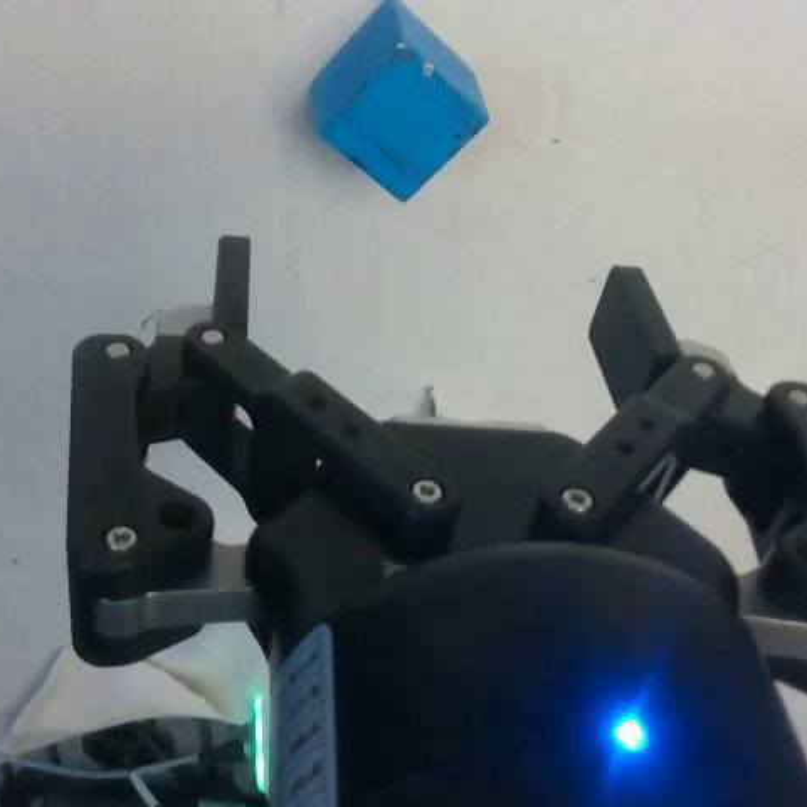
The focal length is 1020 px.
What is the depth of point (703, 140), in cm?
46.4
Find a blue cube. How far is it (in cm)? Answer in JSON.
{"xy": [397, 101], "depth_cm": 39.3}
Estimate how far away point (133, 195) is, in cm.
47.5
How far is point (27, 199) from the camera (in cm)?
47.5
